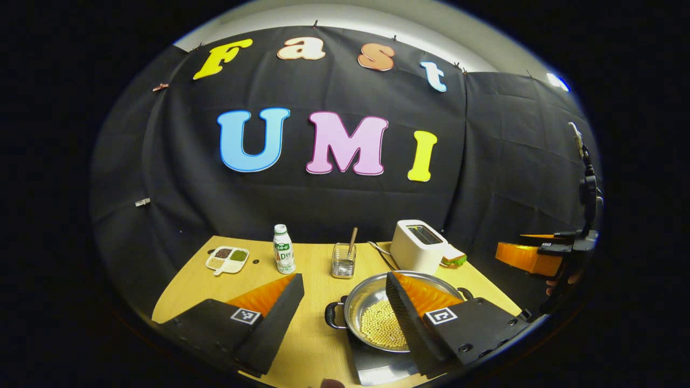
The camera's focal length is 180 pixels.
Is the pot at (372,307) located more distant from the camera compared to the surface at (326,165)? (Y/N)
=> N
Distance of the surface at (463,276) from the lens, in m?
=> Approx. 0.463 meters
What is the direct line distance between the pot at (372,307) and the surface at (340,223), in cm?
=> Approx. 52.6 centimeters
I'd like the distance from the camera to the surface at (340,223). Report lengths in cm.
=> Approx. 82.1 centimeters
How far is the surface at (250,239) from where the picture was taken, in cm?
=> Approx. 74.3 centimeters
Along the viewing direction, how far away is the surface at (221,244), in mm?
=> Approx. 606 millimeters
